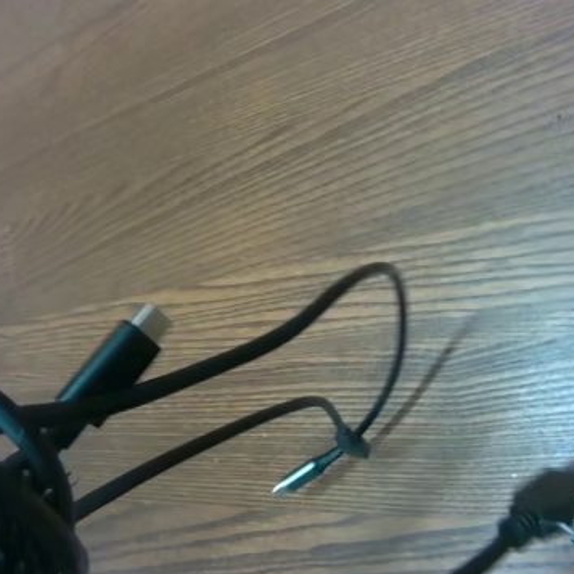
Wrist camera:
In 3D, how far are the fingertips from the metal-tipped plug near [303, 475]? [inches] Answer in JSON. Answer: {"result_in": 9.5}
